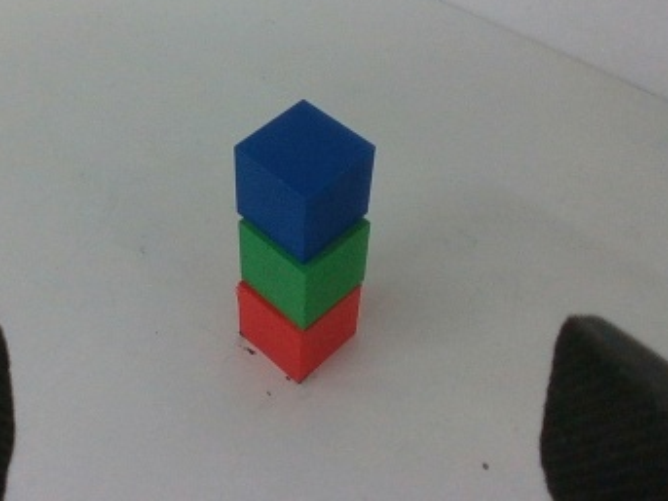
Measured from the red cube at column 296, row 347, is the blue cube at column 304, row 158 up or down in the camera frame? up
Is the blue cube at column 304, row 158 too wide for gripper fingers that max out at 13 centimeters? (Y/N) N
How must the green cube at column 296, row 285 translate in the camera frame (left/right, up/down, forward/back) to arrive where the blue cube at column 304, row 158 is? 0.2 centimeters to the right, 6.5 centimeters up, 2.8 centimeters back
